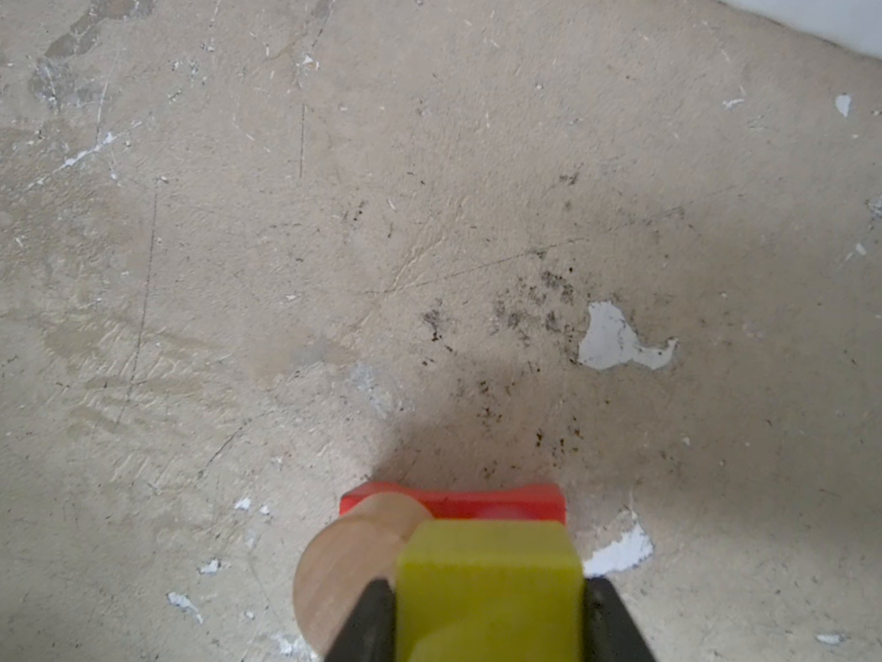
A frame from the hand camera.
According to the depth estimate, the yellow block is 0.09m from the camera.
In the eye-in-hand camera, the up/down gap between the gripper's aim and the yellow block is 0.01m up.
